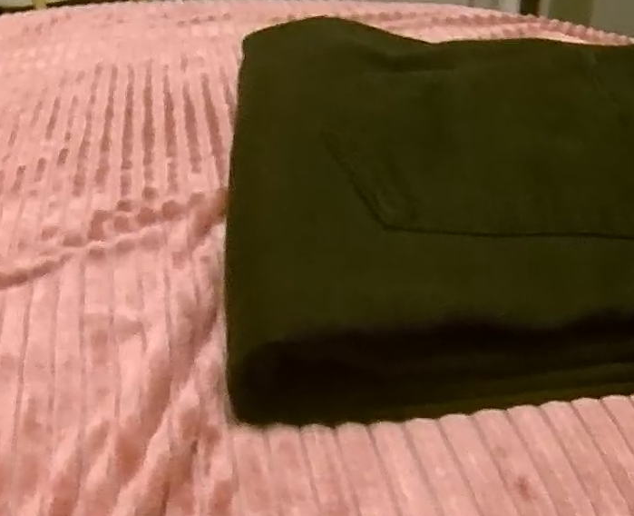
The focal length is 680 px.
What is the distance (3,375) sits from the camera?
241mm

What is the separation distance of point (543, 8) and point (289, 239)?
5.045 ft

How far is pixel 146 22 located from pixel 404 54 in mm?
280

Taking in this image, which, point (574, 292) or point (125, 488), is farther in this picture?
point (574, 292)

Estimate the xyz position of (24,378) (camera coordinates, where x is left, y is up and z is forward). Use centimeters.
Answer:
(11.2, -4.2, 24.1)

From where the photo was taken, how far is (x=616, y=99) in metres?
0.33

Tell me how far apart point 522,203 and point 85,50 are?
0.39 metres

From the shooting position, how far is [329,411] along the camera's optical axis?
0.23 metres

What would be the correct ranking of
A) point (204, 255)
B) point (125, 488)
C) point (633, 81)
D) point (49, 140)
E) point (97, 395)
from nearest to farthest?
point (125, 488), point (97, 395), point (204, 255), point (633, 81), point (49, 140)

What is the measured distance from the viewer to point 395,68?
0.38 metres

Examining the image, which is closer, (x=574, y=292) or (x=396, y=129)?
(x=574, y=292)

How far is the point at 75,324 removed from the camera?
26.3 cm

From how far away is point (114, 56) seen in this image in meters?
0.50

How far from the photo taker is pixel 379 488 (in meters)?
0.21

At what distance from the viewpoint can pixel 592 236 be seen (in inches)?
10.39

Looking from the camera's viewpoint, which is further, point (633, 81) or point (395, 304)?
point (633, 81)

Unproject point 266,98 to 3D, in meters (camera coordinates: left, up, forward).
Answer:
(0.026, 0.084, 0.350)

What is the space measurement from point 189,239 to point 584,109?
0.20 meters

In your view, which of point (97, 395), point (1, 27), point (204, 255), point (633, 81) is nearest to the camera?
point (97, 395)

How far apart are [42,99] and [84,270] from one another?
0.21 metres

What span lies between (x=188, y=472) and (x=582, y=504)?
0.13 meters

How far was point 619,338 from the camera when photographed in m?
0.24

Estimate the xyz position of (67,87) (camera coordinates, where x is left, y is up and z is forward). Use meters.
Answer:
(0.175, 0.127, 0.456)
